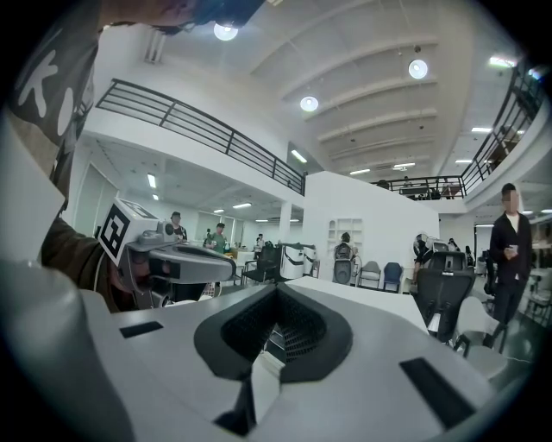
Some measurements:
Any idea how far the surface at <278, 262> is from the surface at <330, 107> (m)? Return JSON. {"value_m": 5.105}
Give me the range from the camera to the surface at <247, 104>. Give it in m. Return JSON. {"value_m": 2.900}
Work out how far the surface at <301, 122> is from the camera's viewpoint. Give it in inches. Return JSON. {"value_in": 164.1}
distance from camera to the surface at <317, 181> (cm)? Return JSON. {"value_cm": 400.7}
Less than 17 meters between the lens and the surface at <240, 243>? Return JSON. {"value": true}
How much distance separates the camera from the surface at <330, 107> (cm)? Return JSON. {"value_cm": 334.5}
